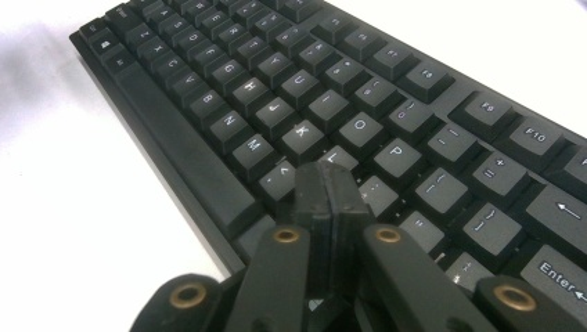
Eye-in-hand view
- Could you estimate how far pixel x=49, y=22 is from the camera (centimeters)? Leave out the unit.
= 23.7
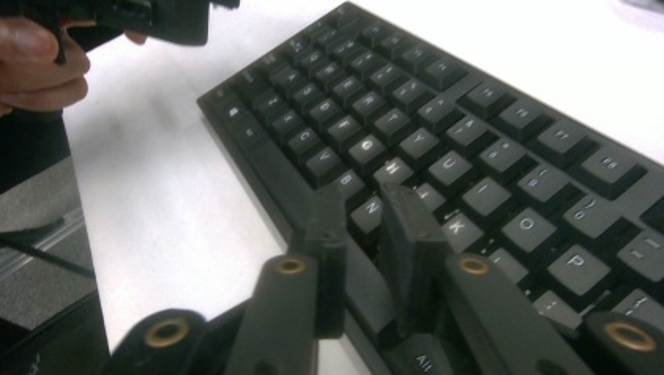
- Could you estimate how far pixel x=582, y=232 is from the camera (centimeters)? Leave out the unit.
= 11.5
